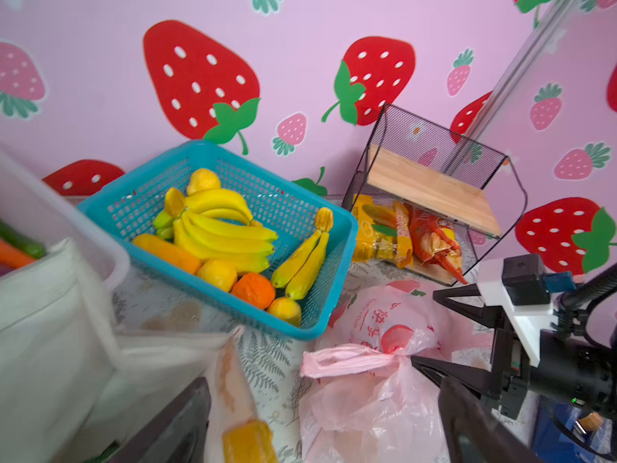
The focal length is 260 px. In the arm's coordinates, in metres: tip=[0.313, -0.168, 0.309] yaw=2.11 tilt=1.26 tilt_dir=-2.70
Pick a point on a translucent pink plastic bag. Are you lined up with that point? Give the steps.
Translucent pink plastic bag: pixel (368, 412)
Where the gripper would land if lowered straight down: (271, 452)
Gap right in the image ≈ 0.100 m
Gap up in the image ≈ 0.040 m
Image right, in the arm's axes = (cos(yaw), sin(yaw)) = (cos(2.11), sin(2.11)) = (-0.513, 0.858)
Image up, in the arm's axes = (-sin(yaw), cos(yaw)) = (-0.858, -0.513)
Move = gap right × image right + gap up × image up = 0.100 × (-0.513, 0.858) + 0.040 × (-0.858, -0.513) = (-0.086, 0.065) m
Target = tip + move = (0.313, -0.168) + (-0.086, 0.065) = (0.227, -0.103) m
Length of the move = √((-0.086)² + 0.065²) = 0.108 m
Lined up (within 0.02 m)? 0.108 ≥ 0.02, so no
